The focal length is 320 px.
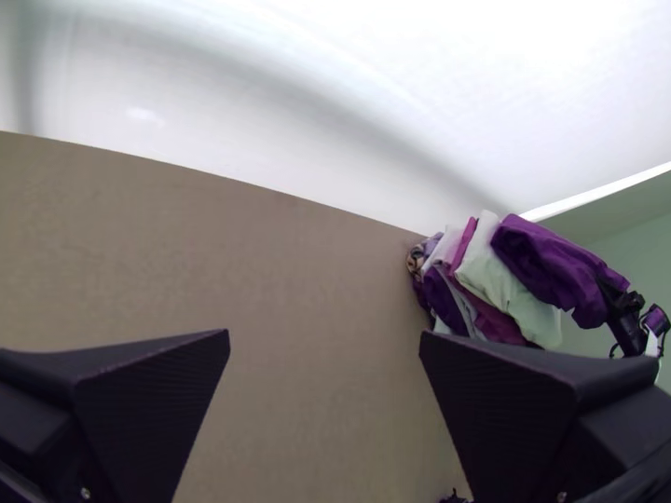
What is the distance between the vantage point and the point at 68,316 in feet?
0.828

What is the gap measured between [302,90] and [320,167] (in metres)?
0.173

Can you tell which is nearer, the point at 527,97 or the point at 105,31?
the point at 105,31

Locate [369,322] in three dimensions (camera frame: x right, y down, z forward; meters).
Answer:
(0.060, 0.125, 0.556)

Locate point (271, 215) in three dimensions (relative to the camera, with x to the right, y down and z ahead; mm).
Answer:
(-97, -55, 482)

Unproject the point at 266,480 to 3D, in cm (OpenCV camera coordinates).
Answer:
(-8.9, 30.3, 34.0)

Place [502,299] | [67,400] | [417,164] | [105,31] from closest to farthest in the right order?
1. [67,400]
2. [105,31]
3. [502,299]
4. [417,164]

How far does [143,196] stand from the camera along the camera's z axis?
1.156ft

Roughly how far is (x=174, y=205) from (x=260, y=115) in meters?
0.182

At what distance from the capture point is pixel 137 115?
0.359 metres

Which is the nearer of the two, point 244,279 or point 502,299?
point 244,279

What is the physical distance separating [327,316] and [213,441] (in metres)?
0.256

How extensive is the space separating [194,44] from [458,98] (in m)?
0.394

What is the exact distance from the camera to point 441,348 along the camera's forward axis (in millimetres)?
93

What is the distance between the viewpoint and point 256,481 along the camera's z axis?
332 mm

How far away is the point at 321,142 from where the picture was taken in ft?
1.714

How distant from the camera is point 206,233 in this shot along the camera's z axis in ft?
1.314

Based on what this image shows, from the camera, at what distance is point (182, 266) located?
36.5 centimetres

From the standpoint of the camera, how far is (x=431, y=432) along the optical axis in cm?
58.7

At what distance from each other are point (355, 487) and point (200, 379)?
49.7cm

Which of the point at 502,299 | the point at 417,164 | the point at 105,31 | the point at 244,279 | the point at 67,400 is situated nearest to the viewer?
the point at 67,400

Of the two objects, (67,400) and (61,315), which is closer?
(67,400)

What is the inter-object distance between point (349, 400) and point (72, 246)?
1.478 feet
